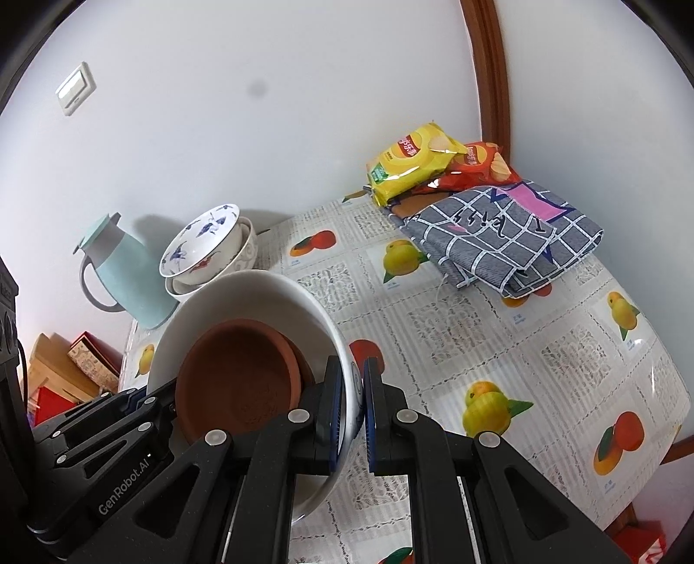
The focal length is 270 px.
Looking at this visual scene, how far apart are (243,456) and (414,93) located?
61.3 centimetres

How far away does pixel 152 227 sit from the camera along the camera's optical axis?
43.9 cm

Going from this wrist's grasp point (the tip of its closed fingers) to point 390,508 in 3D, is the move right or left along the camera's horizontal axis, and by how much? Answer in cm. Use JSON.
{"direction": "right", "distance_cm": 3.4}

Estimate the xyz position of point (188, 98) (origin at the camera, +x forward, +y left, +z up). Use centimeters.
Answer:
(30.5, 28.9, 34.7)

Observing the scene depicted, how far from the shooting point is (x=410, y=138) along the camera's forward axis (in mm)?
405

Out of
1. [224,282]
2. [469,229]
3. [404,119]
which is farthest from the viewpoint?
[404,119]

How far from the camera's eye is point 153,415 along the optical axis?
0.291ft

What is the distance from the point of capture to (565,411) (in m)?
0.193

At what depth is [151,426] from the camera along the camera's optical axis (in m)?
0.077

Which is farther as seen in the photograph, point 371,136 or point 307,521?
point 371,136

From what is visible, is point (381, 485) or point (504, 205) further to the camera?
point (504, 205)

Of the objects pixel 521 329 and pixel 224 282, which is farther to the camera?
pixel 521 329

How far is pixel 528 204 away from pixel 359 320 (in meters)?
0.313

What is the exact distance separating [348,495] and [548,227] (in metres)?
0.424

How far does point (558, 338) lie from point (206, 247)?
0.598m

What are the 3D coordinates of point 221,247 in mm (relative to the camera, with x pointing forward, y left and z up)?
(363, 197, 73)

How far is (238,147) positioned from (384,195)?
28.9 centimetres

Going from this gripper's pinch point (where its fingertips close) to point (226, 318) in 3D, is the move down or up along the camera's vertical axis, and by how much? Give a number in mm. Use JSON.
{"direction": "up", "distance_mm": 24}

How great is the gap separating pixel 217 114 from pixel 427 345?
1.647 ft

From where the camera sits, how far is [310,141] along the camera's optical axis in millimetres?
449

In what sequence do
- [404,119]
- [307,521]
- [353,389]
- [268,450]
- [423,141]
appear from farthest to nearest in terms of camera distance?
1. [404,119]
2. [423,141]
3. [307,521]
4. [353,389]
5. [268,450]

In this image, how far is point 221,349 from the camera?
123mm

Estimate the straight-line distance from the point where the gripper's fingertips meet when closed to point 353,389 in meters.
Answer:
0.042

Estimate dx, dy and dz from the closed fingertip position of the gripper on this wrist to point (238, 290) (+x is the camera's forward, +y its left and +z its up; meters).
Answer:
(0.006, 0.063, 0.040)

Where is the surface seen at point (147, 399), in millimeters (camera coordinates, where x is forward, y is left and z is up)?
(97, 103, -52)

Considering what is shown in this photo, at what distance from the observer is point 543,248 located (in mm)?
285

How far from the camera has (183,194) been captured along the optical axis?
428mm
